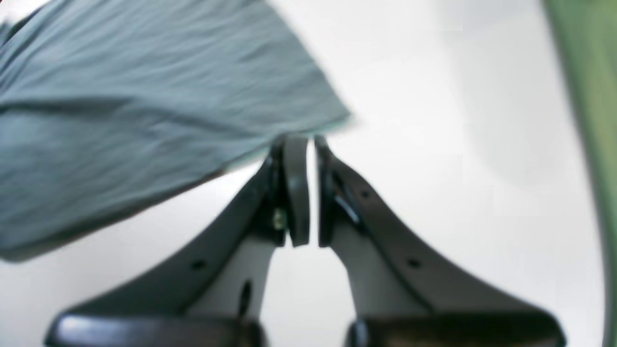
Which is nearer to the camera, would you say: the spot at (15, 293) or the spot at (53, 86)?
It looks like the spot at (15, 293) is nearer.
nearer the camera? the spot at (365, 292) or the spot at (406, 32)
The spot at (365, 292) is closest.
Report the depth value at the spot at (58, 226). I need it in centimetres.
It's 25.3 cm away.
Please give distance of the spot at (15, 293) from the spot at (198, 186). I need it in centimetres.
About 19.1 cm.
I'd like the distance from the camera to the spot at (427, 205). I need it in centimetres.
22.3 cm, roughly.
